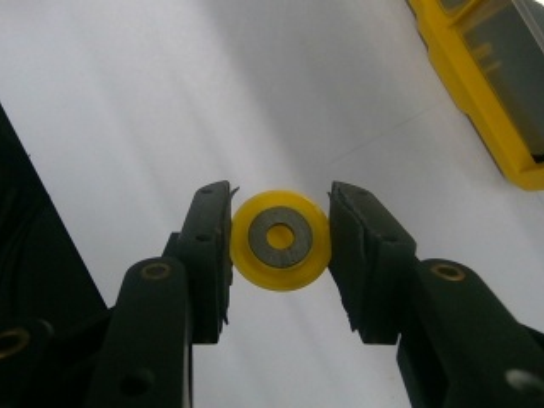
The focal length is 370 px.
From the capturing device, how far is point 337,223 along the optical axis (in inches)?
3.85

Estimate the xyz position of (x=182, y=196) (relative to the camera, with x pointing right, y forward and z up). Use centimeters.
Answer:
(-7.2, 29.4, 0.6)

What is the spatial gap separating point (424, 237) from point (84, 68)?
0.31 metres

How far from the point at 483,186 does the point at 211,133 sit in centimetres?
22.2

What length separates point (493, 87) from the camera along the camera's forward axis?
0.28 metres

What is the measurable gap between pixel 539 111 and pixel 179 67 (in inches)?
10.26

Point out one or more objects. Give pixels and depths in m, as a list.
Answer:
- small yellow disc (281, 240): 0.098 m

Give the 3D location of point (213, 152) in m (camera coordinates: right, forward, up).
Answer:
(-0.048, 0.296, 0.042)

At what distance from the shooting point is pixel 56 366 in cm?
5.9

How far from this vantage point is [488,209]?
0.30 metres

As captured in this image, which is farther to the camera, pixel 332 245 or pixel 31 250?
pixel 31 250

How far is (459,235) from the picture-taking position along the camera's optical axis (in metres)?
0.30

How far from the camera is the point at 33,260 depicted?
347mm

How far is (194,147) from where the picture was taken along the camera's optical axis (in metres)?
0.30

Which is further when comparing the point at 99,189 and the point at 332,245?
the point at 99,189

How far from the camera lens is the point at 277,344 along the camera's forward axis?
29.4cm

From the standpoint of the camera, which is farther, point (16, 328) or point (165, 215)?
point (165, 215)

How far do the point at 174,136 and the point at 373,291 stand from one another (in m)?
0.25
